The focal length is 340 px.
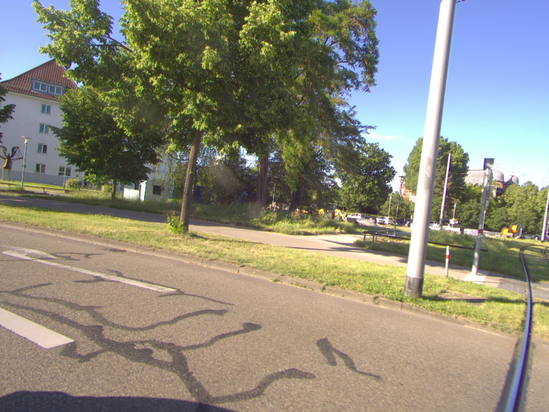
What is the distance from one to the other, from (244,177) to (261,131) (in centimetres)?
1967

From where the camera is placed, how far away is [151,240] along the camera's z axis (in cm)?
948

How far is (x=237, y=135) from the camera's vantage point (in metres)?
10.7

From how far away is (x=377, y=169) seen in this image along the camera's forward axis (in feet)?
236

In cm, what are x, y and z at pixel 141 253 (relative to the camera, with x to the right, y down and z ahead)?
(-328, 114, 862)

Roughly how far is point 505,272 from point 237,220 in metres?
12.2

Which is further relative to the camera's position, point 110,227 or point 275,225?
point 275,225

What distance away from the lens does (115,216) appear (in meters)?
15.6

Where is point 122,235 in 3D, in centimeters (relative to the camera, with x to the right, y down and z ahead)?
(-435, 81, 1000)

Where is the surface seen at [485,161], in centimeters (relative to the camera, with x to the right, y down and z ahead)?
(719, -147, 1112)

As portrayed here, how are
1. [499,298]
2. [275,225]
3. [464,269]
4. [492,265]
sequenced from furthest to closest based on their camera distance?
[275,225]
[492,265]
[464,269]
[499,298]

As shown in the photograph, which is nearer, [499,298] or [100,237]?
[499,298]

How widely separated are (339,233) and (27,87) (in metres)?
50.3

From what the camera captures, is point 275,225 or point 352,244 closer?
point 352,244

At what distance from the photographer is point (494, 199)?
35.5ft

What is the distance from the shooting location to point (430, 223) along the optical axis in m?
6.35

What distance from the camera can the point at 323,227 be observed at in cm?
2170

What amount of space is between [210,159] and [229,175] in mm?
3483

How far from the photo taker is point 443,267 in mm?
12035

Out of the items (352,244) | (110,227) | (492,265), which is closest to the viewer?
(110,227)

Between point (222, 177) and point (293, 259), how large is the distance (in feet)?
69.1

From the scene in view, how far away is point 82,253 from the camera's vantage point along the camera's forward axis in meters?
7.62

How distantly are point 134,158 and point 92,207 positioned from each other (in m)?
4.67
